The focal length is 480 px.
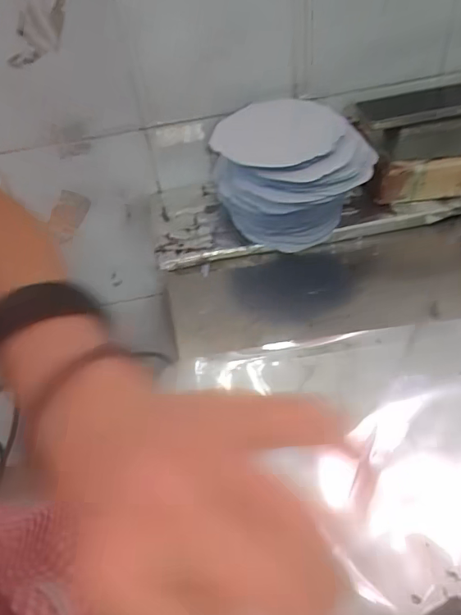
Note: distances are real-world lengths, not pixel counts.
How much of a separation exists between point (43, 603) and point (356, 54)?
32.49 inches

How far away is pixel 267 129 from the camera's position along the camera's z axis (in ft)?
2.104

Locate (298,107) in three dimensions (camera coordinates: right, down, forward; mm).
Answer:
(86, -251, 599)

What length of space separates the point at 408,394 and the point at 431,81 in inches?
16.30

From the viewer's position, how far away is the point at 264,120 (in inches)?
24.61

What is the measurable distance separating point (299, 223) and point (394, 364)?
202 millimetres

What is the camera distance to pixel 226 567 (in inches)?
5.02

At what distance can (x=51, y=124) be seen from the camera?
57.9 centimetres

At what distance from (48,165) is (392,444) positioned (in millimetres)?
521

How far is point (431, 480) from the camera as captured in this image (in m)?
0.403

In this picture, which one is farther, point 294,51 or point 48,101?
point 294,51

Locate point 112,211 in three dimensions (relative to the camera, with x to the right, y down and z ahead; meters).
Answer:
(-0.167, -0.137, 0.681)

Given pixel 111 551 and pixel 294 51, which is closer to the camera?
pixel 111 551

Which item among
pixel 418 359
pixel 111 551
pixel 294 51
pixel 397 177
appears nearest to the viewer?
pixel 111 551

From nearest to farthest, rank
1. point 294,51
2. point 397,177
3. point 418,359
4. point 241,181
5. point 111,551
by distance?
point 111,551 < point 418,359 < point 241,181 < point 397,177 < point 294,51

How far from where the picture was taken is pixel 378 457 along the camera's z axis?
16.22 inches

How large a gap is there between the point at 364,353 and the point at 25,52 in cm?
47.9

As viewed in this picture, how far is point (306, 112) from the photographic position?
2.006 ft

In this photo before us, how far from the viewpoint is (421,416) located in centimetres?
43.5

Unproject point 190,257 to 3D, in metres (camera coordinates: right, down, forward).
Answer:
(-0.050, -0.062, 0.597)

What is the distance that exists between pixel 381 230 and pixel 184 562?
0.552 metres

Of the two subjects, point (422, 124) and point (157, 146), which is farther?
point (157, 146)

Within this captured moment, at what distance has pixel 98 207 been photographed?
2.211 ft
